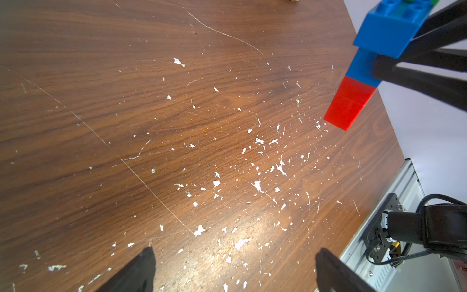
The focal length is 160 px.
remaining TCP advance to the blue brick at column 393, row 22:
7.1cm.
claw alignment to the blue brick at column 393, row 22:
Right: 10.6cm; up: 11.1cm.
